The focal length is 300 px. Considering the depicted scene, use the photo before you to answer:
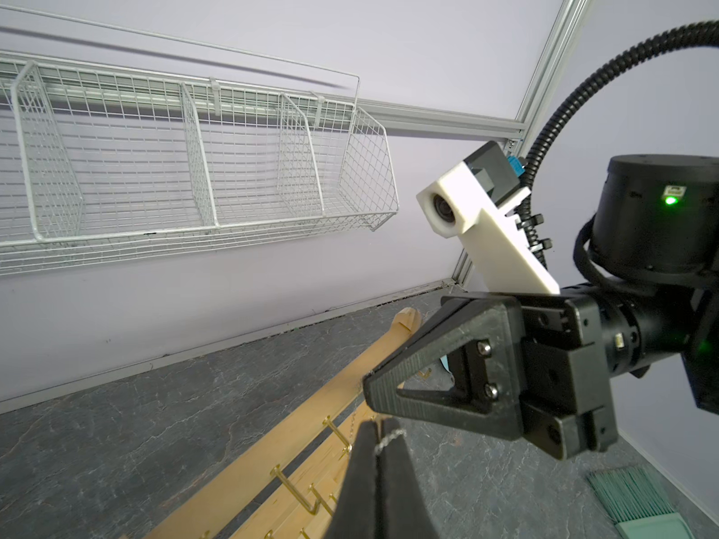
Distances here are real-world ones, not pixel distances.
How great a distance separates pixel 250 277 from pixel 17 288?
275mm

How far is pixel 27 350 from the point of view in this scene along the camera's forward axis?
42.8cm

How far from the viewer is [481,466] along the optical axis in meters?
0.463

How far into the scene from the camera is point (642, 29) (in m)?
0.494

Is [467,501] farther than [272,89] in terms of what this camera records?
Yes

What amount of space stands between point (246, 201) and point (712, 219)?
1.546 ft

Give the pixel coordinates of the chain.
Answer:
[390,438]

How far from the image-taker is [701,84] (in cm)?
45.0

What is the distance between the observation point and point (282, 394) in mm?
499

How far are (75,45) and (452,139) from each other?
557 mm

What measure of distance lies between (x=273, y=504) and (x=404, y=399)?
15.6cm

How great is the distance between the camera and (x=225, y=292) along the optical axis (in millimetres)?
535

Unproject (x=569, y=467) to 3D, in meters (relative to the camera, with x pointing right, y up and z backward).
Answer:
(0.344, -0.303, -0.483)

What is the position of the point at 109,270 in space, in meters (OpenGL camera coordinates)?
(-0.340, -0.001, -0.428)

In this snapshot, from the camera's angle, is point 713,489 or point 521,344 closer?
point 521,344

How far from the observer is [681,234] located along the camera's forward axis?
0.447 feet

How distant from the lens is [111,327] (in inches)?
18.45

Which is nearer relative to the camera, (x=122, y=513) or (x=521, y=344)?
(x=521, y=344)
